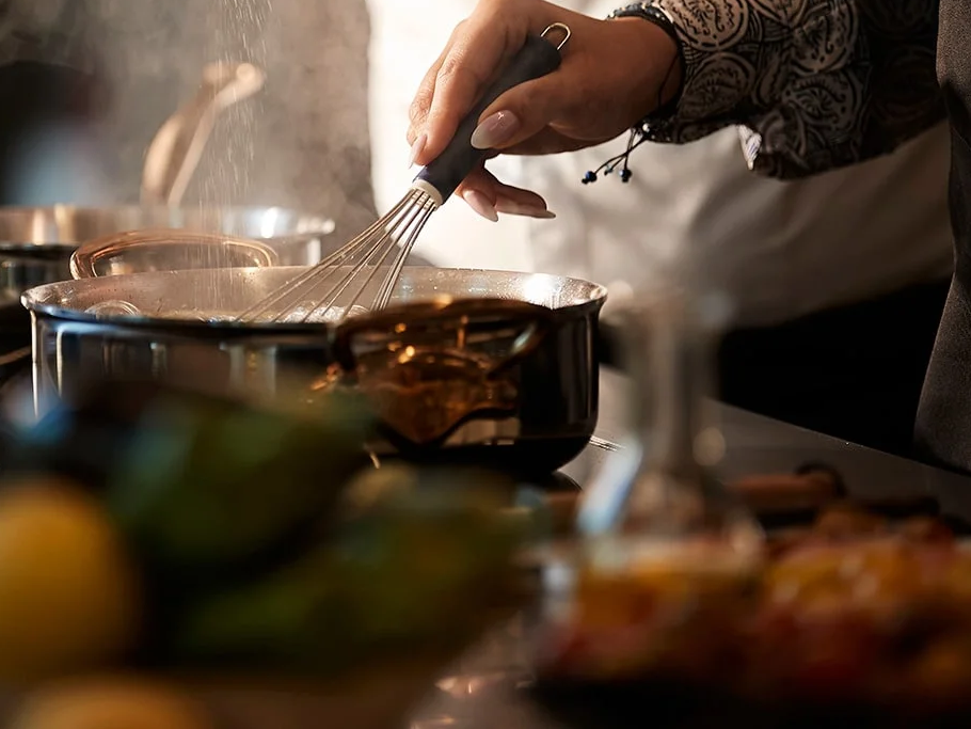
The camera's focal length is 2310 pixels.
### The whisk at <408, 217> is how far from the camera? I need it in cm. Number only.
121.0

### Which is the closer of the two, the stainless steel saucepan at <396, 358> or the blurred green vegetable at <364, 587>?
blurred green vegetable

